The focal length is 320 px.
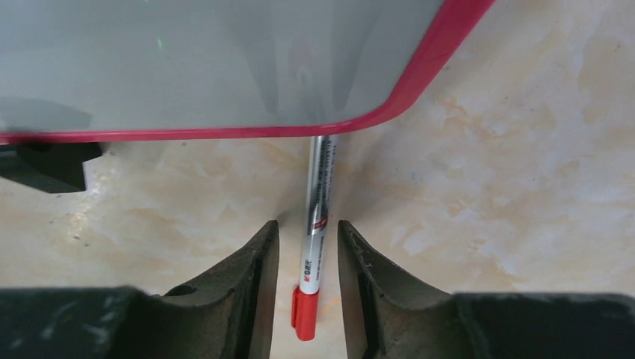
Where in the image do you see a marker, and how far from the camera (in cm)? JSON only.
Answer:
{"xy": [314, 239], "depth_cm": 14.8}

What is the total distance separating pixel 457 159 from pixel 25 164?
0.15 m

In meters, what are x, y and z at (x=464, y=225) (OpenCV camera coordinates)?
(0.072, 0.021, 0.157)

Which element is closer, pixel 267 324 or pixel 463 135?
pixel 267 324

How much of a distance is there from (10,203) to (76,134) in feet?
0.28

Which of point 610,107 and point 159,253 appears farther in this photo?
point 159,253

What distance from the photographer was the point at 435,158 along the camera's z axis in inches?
5.34

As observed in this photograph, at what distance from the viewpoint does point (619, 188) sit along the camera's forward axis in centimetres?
14.6

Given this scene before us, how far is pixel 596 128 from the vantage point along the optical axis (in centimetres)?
12.9

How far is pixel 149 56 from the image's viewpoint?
2.85 inches

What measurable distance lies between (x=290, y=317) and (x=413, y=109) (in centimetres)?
14.2

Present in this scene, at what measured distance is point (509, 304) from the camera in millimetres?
34

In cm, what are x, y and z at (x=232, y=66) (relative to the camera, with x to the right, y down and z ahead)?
(-2.0, -2.7, 7.6)

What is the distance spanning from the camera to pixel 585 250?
0.555 ft

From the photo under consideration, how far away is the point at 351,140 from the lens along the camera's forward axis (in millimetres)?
130

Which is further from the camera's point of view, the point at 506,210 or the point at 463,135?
the point at 506,210

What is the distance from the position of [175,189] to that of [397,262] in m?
0.12

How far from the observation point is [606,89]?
0.12 m
